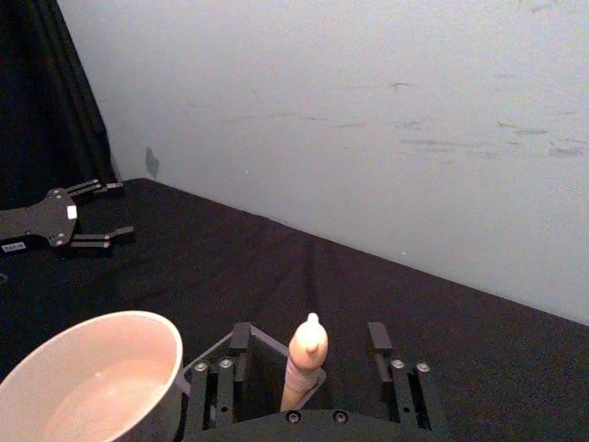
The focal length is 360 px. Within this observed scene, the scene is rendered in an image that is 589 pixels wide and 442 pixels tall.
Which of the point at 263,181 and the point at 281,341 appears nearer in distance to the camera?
the point at 281,341

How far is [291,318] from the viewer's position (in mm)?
394

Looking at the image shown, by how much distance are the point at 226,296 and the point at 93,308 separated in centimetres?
16.7

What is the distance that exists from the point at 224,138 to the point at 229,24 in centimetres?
17.9

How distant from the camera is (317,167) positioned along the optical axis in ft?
1.655

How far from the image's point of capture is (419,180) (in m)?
0.410

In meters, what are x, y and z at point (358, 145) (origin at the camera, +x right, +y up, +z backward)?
(0.081, 0.093, -0.445)

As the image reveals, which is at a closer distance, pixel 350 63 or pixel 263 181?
pixel 350 63

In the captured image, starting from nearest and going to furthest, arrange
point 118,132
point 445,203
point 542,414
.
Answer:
point 542,414, point 445,203, point 118,132

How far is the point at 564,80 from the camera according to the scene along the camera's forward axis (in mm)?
289

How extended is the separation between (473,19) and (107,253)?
0.408m

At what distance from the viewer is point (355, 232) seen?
50.4 centimetres

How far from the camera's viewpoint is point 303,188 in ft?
1.767

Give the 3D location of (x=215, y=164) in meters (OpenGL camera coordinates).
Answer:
(-0.141, 0.105, -0.665)

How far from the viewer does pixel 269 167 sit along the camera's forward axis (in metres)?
0.570

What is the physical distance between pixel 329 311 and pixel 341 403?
0.109 m

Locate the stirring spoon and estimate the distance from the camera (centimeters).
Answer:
(304, 369), 16.0 centimeters

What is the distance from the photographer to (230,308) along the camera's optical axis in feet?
1.367
